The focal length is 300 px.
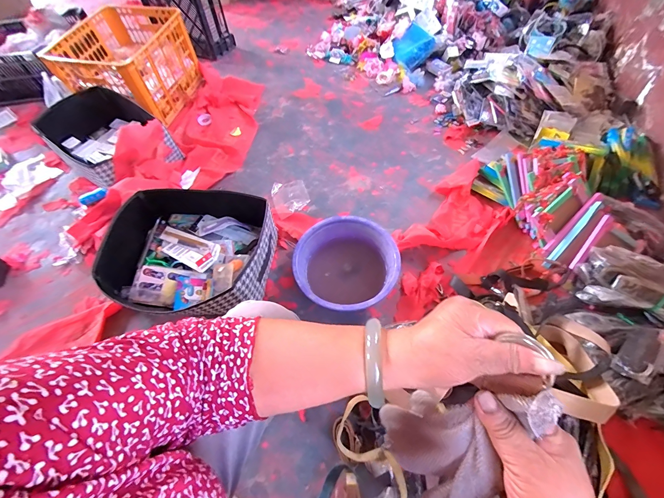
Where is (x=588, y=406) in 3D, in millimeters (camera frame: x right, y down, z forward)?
(487, 298, 577)

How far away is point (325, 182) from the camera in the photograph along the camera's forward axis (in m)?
1.154

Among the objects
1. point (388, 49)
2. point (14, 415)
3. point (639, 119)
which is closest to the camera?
point (14, 415)

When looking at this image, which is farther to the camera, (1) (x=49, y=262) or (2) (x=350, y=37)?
(2) (x=350, y=37)

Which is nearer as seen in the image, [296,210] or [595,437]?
[595,437]

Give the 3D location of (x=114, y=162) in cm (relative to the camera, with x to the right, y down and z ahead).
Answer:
(-74.7, -29.7, 104.7)

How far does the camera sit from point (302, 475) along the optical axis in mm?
679

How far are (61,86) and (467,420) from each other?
1.802 meters

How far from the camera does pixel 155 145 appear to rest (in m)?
1.089

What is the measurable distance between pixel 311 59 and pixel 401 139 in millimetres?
755

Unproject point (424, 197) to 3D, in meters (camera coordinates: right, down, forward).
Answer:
(0.339, -0.189, 1.112)

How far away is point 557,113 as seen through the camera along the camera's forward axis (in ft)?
3.681

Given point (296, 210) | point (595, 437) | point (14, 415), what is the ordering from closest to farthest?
1. point (14, 415)
2. point (595, 437)
3. point (296, 210)

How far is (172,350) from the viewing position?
0.261 meters

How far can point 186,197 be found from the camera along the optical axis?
95.3 cm

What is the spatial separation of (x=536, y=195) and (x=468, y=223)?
20.3 cm

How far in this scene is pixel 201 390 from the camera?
0.268 m

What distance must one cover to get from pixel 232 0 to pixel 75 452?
2.581 meters

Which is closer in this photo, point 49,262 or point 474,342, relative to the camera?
point 474,342

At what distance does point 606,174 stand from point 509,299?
671 mm

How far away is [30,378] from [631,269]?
3.434ft

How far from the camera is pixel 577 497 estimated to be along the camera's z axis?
0.647 ft

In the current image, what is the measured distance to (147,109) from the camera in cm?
130.4
